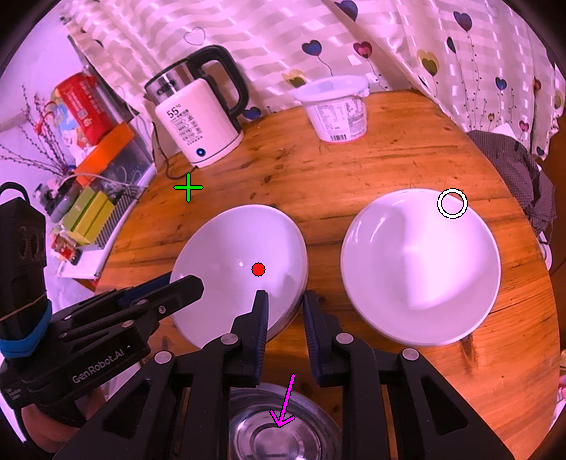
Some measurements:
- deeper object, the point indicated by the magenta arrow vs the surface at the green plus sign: The surface at the green plus sign
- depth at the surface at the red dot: 17.3 centimetres
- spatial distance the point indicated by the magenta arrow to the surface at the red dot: 13.4 centimetres
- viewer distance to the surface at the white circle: 12.1 centimetres
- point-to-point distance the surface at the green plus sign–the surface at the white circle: 43.9 centimetres
